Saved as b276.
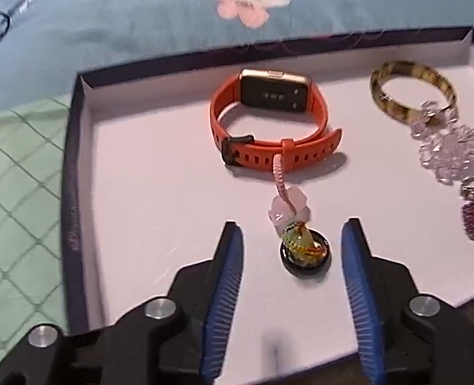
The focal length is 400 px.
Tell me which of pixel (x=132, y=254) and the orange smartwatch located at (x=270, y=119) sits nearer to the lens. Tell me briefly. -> pixel (x=132, y=254)
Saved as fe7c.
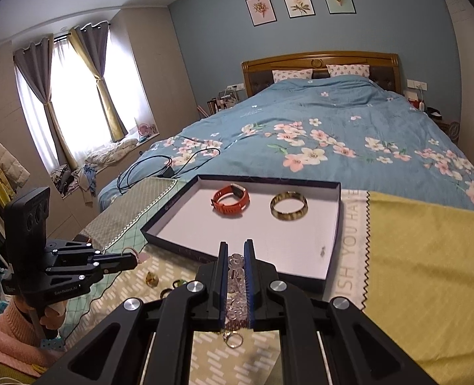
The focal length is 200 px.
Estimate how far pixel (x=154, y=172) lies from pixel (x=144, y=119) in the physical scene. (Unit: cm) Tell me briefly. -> ~198.5 cm
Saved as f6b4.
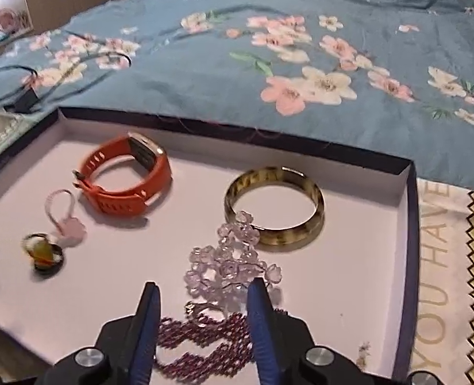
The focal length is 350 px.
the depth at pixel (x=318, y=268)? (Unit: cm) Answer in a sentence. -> Its depth is about 18.8 cm.
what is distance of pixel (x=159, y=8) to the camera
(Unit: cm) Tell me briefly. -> 100.6 cm.
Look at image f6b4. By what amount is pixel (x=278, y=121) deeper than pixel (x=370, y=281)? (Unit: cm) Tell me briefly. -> Something like 24.5 cm.
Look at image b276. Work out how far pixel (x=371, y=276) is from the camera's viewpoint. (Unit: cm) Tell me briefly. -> 9.2 cm, roughly.
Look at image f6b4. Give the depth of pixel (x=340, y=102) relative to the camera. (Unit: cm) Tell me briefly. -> Depth: 46.1 cm.
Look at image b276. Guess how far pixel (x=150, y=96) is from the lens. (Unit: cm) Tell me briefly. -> About 23.8 cm from the camera.
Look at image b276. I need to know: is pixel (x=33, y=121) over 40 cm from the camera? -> No.
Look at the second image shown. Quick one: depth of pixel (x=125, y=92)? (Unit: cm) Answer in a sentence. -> Its depth is about 218.9 cm.
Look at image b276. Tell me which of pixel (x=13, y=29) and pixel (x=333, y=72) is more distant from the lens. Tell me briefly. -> Pixel (x=13, y=29), I'd say.
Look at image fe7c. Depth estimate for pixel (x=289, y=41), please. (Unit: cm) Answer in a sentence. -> That's 175.7 cm.
